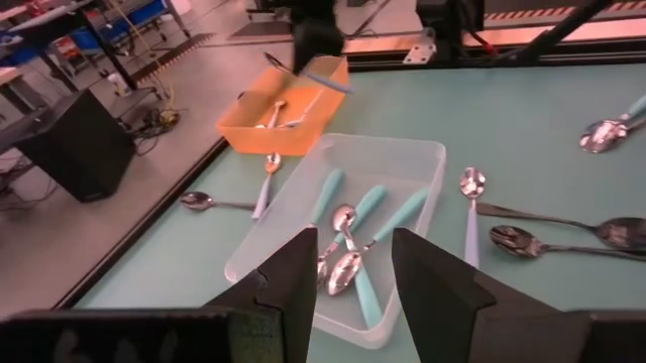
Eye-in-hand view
[INFO] the spot at <256, 96>/the spot at <147, 67> closer to camera: the spot at <256, 96>
[INFO] the spot at <110, 136>/the spot at <377, 280> closer to camera: the spot at <377, 280>
[INFO] the spot at <153, 86>/the spot at <18, 194> closer to camera: the spot at <18, 194>
[INFO] range to the spot at <510, 173>: 0.4 m
